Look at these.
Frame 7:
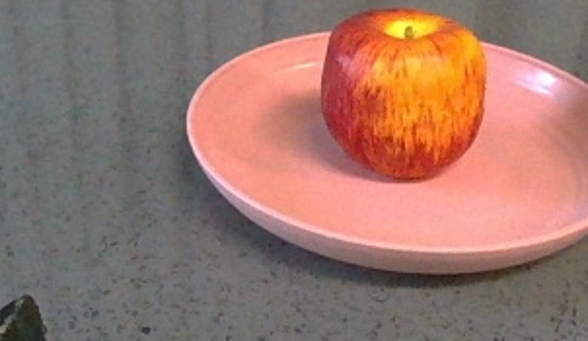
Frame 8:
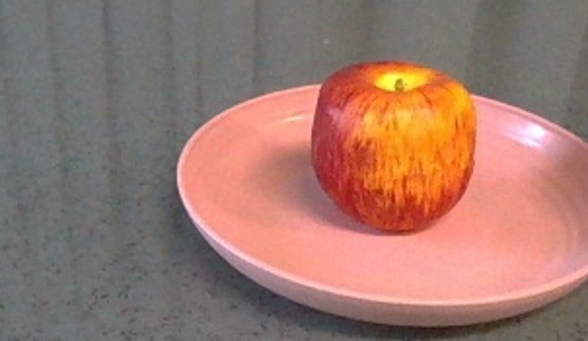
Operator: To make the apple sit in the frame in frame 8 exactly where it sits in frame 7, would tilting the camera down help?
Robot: yes
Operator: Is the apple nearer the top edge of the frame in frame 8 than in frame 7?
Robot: no
